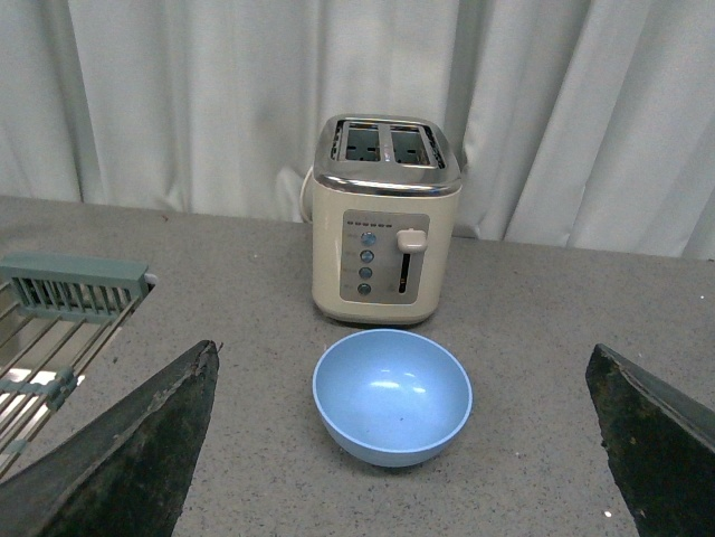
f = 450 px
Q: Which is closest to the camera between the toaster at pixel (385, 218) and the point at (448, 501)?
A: The point at (448, 501).
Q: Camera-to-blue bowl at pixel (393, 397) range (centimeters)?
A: Around 43.2 centimetres.
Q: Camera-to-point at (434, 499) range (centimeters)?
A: Around 35.5 centimetres.
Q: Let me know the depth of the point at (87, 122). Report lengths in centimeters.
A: Around 69.4 centimetres.
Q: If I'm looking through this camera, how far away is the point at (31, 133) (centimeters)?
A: Around 69.2 centimetres.
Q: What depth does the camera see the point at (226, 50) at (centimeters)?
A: Around 60.7 centimetres.
